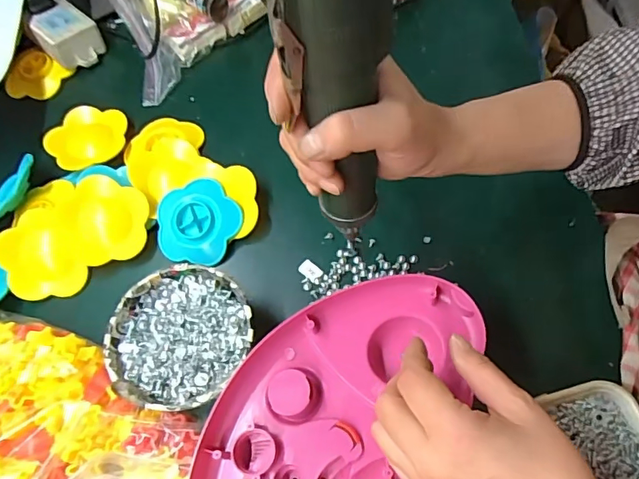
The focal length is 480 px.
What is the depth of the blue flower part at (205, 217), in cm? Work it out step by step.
Edges: (203, 178), (203, 266)
Real size ≈ 7.9 cm
Size in pixels = 266 − 178 = 88 px
Depth = focal length × real size / size in pixels = 480 × 7.9 / 88 = 43.1 cm
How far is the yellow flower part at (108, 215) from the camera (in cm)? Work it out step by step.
Edges: (99, 174), (99, 267)
Real size ≈ 8.4 cm
Size in pixels = 267 − 174 = 93 px
Depth = focal length × real size / size in pixels = 480 × 8.4 / 93 = 43.4 cm
